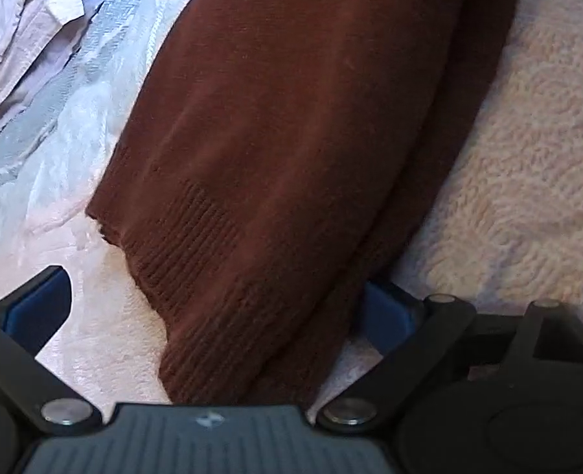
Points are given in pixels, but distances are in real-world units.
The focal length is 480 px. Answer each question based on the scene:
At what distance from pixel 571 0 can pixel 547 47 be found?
0.79 inches

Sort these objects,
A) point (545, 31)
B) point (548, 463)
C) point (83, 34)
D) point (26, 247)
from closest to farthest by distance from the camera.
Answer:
point (548, 463) < point (545, 31) < point (26, 247) < point (83, 34)

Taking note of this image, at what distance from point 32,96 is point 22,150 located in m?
0.139

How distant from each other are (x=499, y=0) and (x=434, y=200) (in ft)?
0.232

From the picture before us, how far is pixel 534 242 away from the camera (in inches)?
4.89

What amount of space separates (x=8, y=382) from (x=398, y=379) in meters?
0.063

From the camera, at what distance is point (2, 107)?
104.3 centimetres

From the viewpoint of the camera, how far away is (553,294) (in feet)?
0.386

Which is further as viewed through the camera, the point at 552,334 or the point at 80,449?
the point at 552,334

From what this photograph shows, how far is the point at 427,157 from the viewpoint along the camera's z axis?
0.486ft

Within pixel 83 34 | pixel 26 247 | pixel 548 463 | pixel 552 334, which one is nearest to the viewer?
pixel 548 463

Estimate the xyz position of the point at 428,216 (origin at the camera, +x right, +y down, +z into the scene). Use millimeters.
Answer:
(45, -6, 153)

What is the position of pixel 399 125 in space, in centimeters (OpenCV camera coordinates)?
(3.3, -3.2, 13.9)

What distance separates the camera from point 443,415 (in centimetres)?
6.4

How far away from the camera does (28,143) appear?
0.944 m

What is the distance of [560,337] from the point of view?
89 mm

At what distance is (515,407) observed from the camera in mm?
64

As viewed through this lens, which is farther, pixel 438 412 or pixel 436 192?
pixel 436 192

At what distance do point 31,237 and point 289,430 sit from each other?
2.236ft

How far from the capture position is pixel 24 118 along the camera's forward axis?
0.992 metres

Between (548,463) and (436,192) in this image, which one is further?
(436,192)

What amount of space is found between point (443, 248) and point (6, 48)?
1059mm

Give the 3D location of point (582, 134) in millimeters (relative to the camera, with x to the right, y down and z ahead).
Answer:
(85, -25, 119)
